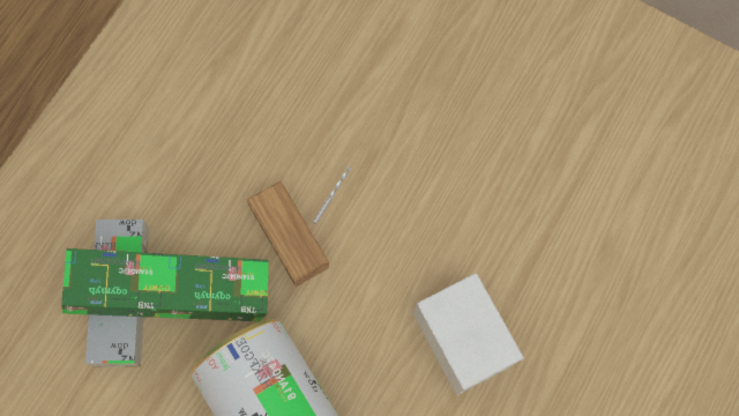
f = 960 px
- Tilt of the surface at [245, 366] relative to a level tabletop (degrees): 0 deg
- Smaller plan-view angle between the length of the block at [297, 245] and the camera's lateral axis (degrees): 59 deg
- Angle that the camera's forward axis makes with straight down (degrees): 16 deg
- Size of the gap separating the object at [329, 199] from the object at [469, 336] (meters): 0.104 m
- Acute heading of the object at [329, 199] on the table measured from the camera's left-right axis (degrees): 59 deg
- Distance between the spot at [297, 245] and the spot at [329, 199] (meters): 0.054 m
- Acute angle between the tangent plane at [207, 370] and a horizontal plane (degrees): 41 deg
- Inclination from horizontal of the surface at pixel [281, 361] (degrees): 38 deg
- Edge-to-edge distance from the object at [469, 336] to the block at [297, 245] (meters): 0.074 m
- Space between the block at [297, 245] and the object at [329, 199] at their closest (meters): 0.007 m
